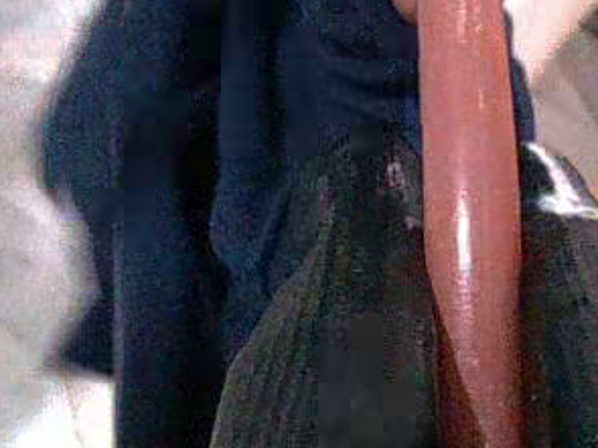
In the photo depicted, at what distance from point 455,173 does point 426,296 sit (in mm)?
10

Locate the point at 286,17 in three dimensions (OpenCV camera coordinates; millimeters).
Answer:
(-2, -30, 119)

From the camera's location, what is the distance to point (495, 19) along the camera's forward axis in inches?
2.69

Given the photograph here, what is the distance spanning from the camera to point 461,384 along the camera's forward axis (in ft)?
0.209

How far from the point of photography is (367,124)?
9.4cm

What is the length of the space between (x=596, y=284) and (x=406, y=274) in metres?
0.014

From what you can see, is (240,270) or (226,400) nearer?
(226,400)

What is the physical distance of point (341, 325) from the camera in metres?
0.061

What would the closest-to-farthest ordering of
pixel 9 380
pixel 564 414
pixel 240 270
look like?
1. pixel 564 414
2. pixel 240 270
3. pixel 9 380

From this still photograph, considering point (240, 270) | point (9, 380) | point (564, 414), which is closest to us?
point (564, 414)

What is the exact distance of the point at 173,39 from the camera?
13.1 centimetres

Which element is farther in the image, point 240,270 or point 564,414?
point 240,270

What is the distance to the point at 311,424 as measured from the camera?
0.058 meters

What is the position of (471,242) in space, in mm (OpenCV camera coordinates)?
(14, 1, 65)

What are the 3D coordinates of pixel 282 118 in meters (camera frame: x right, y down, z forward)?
(-0.002, -0.016, 0.121)

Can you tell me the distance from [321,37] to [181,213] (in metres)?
0.044

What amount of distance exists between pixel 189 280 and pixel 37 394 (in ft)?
2.614

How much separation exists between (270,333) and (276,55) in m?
0.067

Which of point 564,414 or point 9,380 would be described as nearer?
point 564,414

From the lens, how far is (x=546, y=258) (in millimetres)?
64

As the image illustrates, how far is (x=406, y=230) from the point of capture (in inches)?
2.67

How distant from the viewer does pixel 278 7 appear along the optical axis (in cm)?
11.9

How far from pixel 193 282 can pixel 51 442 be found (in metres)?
0.779
